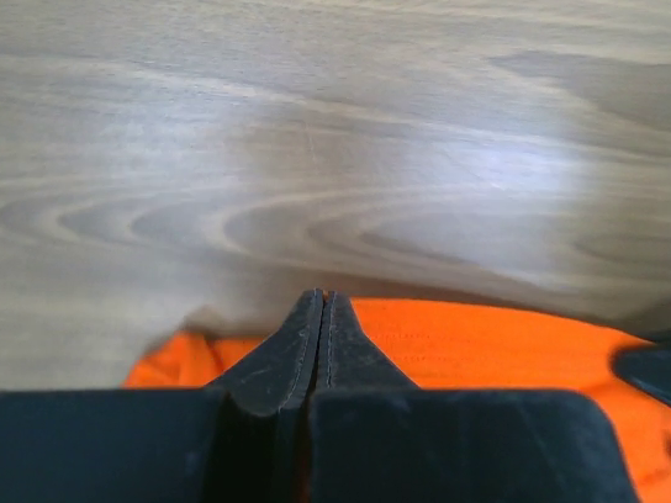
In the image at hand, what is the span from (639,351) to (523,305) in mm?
49

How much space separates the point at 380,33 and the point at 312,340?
136 millimetres

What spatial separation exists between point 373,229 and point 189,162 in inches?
3.08

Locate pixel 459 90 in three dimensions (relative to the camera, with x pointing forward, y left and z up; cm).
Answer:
(19.4, -5.1, 6.6)

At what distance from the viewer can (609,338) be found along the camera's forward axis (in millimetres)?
207

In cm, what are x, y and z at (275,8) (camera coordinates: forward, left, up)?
(18.1, 2.3, 9.2)

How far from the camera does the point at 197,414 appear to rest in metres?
0.03

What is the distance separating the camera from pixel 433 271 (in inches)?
8.21

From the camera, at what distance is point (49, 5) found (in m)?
0.17

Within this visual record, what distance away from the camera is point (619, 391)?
8.40 inches

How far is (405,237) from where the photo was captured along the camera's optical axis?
204mm

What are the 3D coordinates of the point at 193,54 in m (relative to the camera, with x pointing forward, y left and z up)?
(0.181, 0.054, 0.074)

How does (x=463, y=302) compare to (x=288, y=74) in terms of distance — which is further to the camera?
(x=463, y=302)

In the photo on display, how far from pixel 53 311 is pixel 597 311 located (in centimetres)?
23.7

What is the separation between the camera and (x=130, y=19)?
6.96 inches

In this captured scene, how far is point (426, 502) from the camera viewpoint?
0.03m

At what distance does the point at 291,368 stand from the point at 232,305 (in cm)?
12.0

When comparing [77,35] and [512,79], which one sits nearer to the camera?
[77,35]

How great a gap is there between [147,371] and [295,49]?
13.9 centimetres

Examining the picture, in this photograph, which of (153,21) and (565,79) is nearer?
(153,21)

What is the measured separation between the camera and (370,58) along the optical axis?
0.618ft
